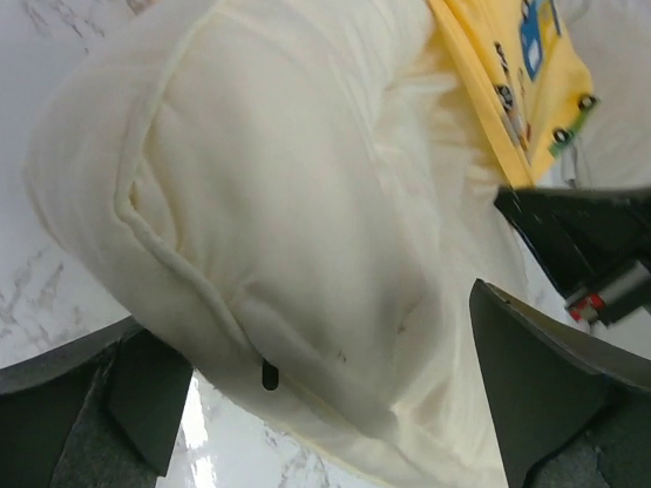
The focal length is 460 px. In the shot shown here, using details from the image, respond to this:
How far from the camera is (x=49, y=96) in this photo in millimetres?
248

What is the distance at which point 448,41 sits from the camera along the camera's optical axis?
26.2cm

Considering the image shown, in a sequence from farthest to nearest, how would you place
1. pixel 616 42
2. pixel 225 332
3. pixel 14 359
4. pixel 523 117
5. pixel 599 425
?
pixel 616 42, pixel 523 117, pixel 14 359, pixel 225 332, pixel 599 425

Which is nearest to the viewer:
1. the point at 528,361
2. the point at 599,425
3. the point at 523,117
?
the point at 599,425

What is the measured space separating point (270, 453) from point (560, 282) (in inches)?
8.68

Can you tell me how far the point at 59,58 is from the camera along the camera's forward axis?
251 millimetres

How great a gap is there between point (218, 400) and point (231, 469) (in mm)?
47

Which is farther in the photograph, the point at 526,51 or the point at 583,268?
the point at 526,51

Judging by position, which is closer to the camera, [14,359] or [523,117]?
[14,359]

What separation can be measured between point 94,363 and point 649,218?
255mm

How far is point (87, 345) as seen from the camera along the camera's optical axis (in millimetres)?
102

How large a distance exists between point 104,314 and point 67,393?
195 mm

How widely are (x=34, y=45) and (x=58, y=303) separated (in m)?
0.137

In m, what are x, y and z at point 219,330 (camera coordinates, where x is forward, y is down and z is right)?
(0.134, 0.025, -0.030)

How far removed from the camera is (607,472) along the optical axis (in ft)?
0.248

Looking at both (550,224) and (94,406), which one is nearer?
(94,406)

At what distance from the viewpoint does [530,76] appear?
0.307 meters

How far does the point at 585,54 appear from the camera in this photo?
514mm

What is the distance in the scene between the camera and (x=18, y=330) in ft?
0.779

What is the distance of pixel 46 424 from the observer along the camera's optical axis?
3.01 inches

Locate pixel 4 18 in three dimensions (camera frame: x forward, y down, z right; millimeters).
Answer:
(237, -116, -165)

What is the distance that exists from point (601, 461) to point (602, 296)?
189 mm

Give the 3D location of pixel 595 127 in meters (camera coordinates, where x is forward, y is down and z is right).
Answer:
(0.517, -0.135, 0.313)
